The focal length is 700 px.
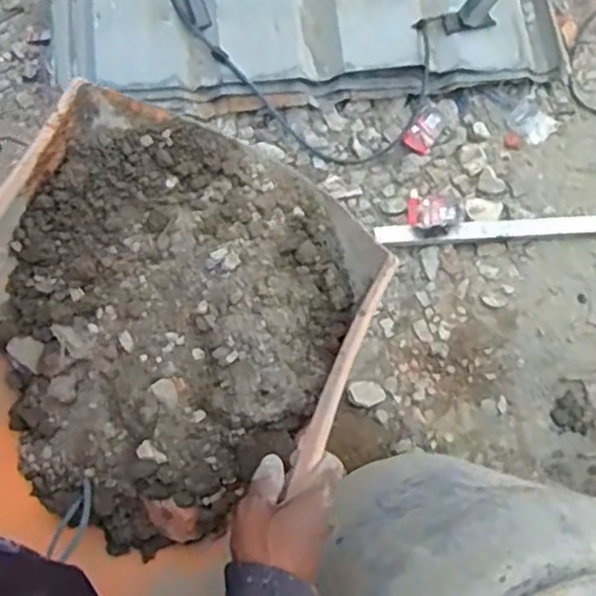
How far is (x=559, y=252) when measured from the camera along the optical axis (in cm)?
153.8

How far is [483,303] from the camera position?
1479 millimetres

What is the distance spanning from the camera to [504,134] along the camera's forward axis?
161.0 cm

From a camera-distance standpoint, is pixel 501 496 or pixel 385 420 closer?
pixel 501 496

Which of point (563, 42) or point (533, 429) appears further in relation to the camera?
point (563, 42)

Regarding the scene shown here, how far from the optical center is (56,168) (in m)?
0.551

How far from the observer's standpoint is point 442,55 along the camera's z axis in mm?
1542

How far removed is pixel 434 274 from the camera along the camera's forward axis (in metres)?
1.493

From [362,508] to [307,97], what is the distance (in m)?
0.934

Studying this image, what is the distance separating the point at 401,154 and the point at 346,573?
3.296 ft

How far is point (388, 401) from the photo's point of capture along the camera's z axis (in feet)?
4.614

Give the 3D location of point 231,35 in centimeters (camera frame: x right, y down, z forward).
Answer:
(-14.6, -57.5, 150.1)

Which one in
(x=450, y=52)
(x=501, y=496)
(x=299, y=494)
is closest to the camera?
(x=299, y=494)

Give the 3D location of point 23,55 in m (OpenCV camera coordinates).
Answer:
(-0.614, -0.544, 1.523)

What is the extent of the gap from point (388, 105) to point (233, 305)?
112.3 cm

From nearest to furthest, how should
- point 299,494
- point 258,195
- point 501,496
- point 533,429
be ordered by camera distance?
point 299,494, point 258,195, point 501,496, point 533,429

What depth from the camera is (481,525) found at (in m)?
0.663

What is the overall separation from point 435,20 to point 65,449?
1.284 m

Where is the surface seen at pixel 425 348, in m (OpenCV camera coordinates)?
(0.258, 0.101, 1.436)

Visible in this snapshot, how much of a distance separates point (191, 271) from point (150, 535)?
245 millimetres

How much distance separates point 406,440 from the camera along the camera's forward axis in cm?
138.4

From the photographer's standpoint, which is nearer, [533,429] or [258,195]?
[258,195]

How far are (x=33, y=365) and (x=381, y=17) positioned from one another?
1.212 meters
